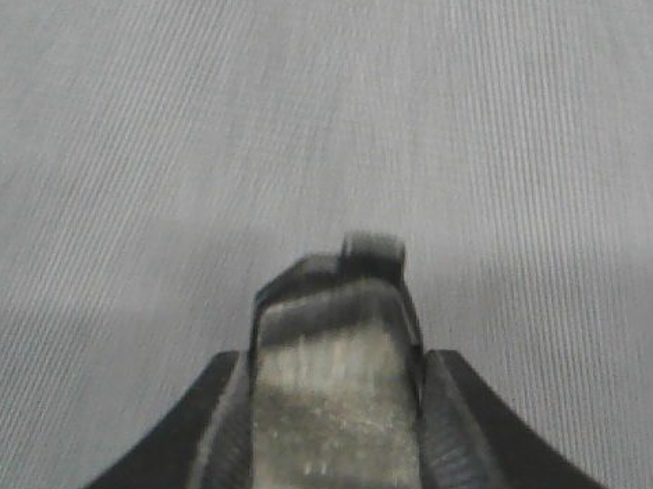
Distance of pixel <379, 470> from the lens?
It's roughly 0.112 meters from the lens.
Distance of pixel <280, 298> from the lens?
It's roughly 0.114 meters from the lens.
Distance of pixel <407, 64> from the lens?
It's roughly 0.160 meters from the lens.
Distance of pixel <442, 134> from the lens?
It's roughly 0.162 meters from the lens.
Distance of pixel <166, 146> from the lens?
It's roughly 0.169 meters from the lens.
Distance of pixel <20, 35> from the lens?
It's roughly 0.166 meters from the lens.
